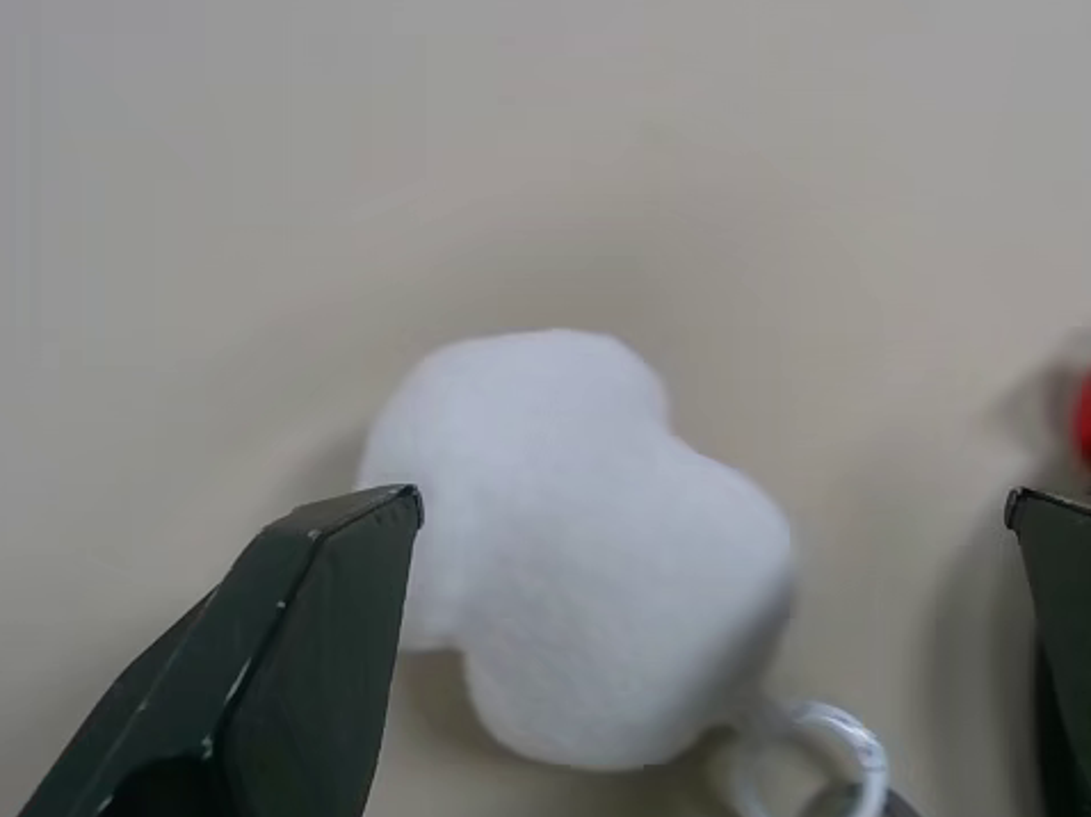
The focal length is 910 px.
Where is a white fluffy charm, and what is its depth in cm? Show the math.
Position in the image: (578, 546)
Endpoints: (496, 739), (763, 491)
Size in pixels = √((763 - 496)² + (739 - 491)²) = 364 px
True size ≈ 4.9 cm
Depth = focal length × true size / size in pixels = 910 × 4.9 / 364 = 12.2 cm
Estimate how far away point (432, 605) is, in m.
0.11
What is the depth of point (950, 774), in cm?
12.9
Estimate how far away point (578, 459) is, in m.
0.12
